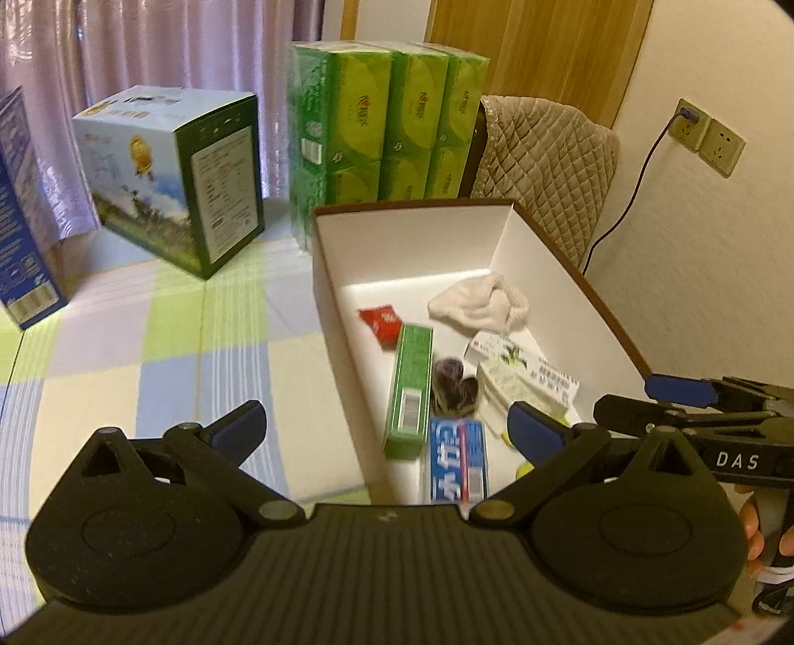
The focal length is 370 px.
(1) Suppose the robot wants the green-and-blue carton at pixel (184, 174) dead centre in its view. Should it rotate the camera right or left?
A: right B: left
Solution: B
(2) Which side of centre, left or right, is the only one the part of the white printed carton at pixel (526, 367) is absent from?
A: right B: left
Solution: B
(3) Suppose the box at pixel (562, 262) gets nudged to the right in the picture; would it end up more centred?
A: yes B: no
Solution: B
